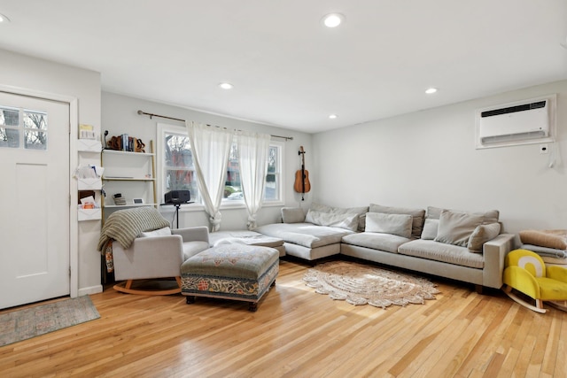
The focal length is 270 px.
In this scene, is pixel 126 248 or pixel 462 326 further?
pixel 126 248

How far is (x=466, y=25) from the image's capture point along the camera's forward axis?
2127 millimetres

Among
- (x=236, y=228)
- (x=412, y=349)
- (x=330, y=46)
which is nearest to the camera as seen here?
(x=412, y=349)

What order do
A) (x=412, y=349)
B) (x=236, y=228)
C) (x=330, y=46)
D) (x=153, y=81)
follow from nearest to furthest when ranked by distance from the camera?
(x=412, y=349), (x=330, y=46), (x=153, y=81), (x=236, y=228)

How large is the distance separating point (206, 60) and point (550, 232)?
13.8 ft

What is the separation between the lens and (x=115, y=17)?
205 cm

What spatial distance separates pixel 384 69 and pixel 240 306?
2929 mm

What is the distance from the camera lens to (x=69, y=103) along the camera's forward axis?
112 inches

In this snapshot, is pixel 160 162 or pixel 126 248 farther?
pixel 160 162

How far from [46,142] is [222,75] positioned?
6.38 feet

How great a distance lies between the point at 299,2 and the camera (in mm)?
1872

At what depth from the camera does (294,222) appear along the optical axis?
547cm

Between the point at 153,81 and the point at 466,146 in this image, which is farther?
the point at 466,146

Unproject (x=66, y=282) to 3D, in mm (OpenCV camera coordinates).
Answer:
(-2302, 998, 2854)

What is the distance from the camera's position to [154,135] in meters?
3.99

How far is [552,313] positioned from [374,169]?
312 cm

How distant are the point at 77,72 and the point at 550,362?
15.8 feet

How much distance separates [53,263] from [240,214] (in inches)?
108

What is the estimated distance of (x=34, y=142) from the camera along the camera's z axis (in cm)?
270

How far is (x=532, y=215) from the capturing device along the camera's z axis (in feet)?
11.2

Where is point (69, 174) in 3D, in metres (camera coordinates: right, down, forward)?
(-2.28, -0.15, 2.86)

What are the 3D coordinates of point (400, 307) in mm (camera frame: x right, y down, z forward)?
(1154, 1176, 2660)

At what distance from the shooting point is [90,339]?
210 centimetres
